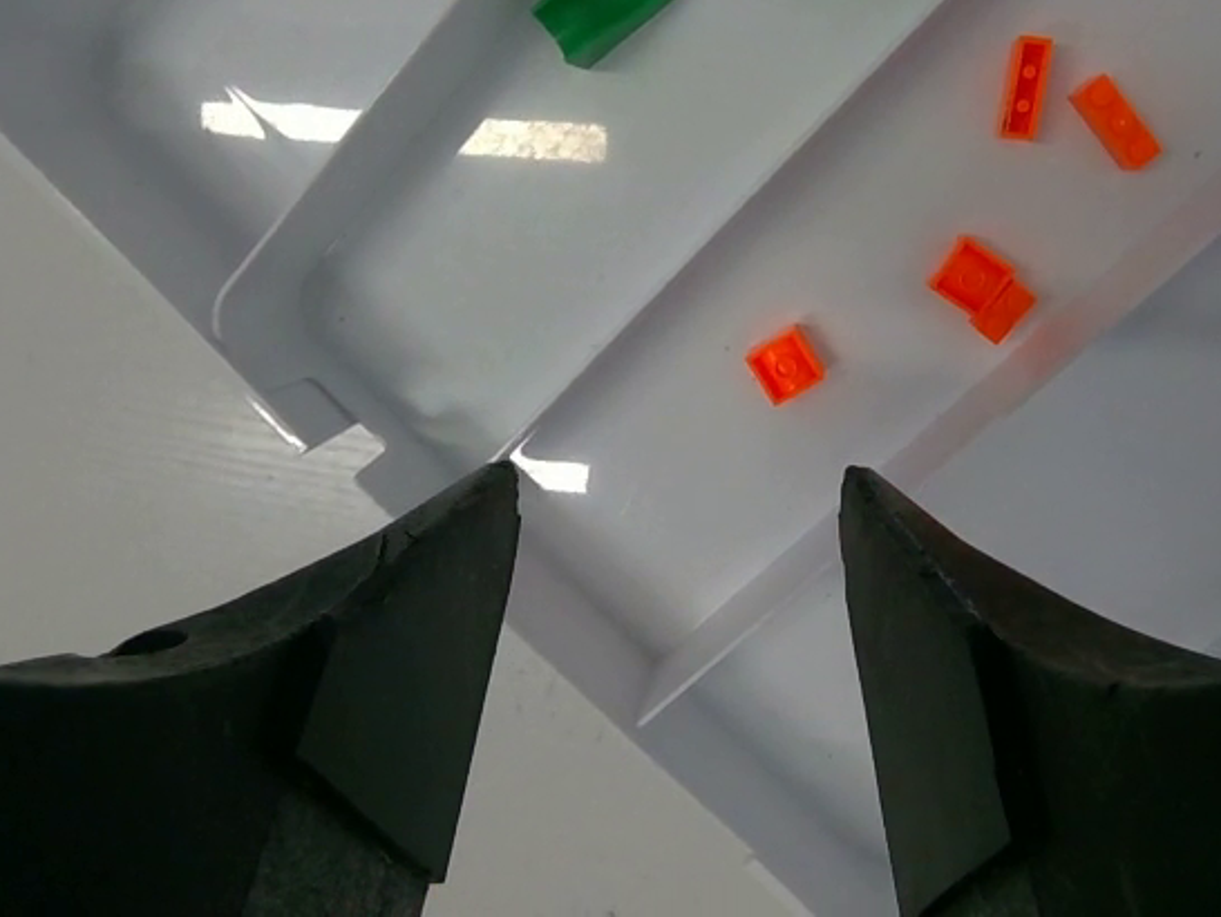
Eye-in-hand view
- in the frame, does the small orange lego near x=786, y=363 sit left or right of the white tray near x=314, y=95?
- Right.
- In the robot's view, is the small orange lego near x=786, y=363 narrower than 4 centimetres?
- Yes.
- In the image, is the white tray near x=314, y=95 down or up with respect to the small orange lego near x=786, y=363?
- Up.
